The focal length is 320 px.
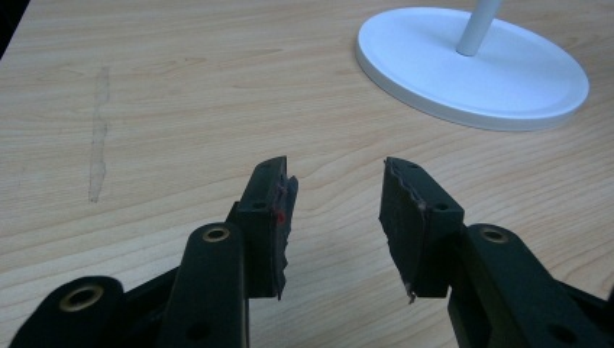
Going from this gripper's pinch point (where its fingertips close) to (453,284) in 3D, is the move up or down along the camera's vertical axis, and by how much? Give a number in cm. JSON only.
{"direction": "down", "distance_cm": 2.5}

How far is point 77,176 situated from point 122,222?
5.0 cm

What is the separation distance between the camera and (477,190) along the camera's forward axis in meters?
0.199

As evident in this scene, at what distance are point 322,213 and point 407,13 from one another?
286 millimetres

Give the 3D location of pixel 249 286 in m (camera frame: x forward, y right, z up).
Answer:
(0.081, -0.015, -0.029)

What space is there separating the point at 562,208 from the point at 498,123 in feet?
0.244

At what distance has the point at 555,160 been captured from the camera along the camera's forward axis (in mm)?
222

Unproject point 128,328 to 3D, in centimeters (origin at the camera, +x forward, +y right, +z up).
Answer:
(6.1, -3.5, -3.0)

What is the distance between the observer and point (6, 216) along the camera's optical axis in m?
0.168

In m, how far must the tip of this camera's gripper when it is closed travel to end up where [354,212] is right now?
0.076

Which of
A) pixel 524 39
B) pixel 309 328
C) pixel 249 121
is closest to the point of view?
pixel 309 328

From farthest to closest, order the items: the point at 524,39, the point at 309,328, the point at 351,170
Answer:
the point at 524,39, the point at 351,170, the point at 309,328

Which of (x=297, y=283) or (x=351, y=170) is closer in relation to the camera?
(x=297, y=283)

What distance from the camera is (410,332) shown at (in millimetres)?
141

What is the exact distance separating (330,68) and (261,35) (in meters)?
0.091

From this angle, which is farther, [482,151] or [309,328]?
[482,151]

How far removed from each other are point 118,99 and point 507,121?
0.973 ft

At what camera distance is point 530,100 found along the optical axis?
0.827 ft

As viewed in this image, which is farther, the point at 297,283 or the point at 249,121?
the point at 249,121

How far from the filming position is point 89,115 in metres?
0.226

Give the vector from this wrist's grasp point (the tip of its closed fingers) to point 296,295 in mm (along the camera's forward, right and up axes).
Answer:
(37, -15, -55)

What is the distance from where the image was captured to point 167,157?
0.665 feet

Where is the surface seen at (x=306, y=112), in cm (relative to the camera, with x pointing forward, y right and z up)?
(24.2, -0.1, 4.8)

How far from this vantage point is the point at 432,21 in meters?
0.345

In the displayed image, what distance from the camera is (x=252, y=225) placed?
0.077 meters

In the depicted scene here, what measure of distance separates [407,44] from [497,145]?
13.5 cm

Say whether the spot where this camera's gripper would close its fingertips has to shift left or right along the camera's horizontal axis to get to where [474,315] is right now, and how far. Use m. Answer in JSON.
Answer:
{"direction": "right", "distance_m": 0.026}
